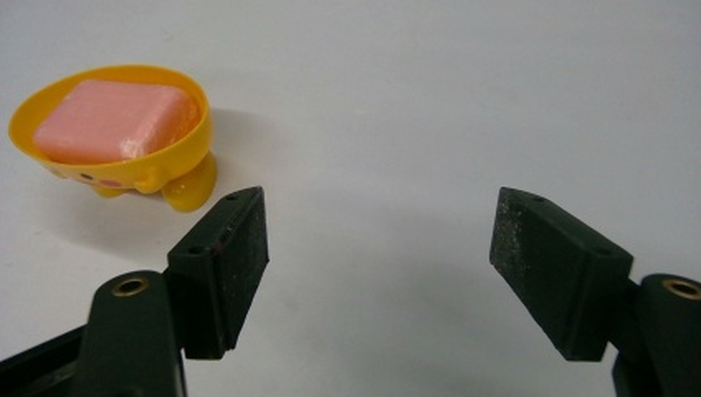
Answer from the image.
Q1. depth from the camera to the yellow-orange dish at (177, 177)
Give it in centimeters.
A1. ~19.5 centimeters

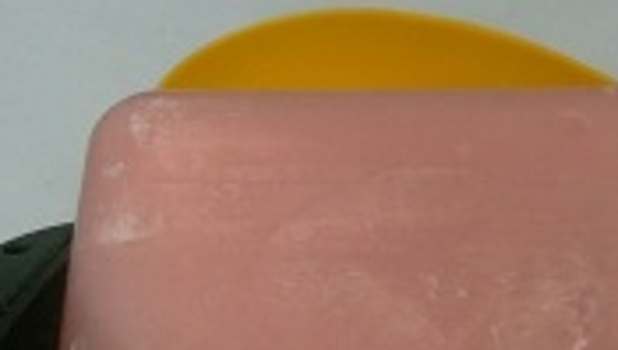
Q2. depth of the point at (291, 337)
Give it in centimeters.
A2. ~7.2 centimeters

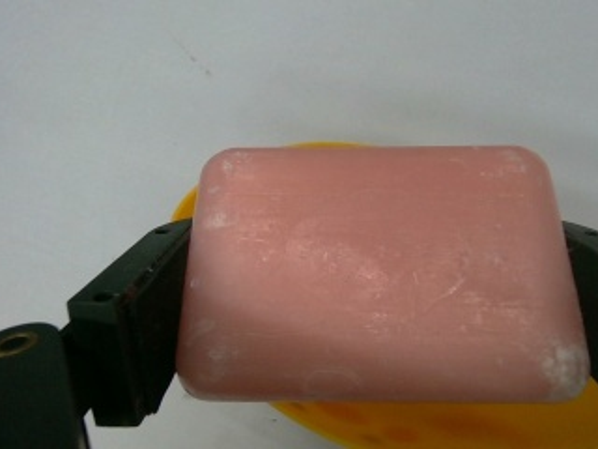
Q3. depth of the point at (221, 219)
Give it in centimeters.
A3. ~7.9 centimeters

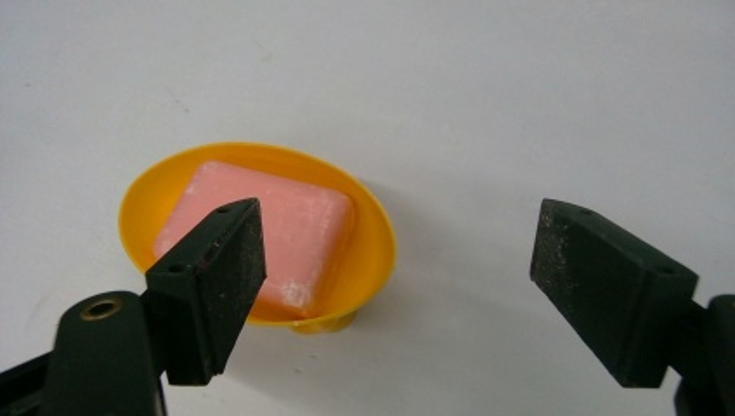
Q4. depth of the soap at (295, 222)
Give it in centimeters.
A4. ~15.3 centimeters

